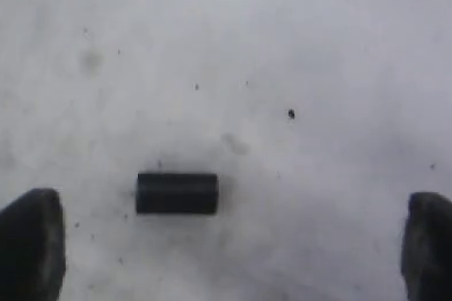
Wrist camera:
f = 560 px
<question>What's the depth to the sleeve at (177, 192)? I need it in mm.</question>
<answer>231mm</answer>
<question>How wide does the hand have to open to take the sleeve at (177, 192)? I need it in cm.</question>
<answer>1.7cm</answer>
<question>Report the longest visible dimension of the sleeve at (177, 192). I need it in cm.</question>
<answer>3.3cm</answer>
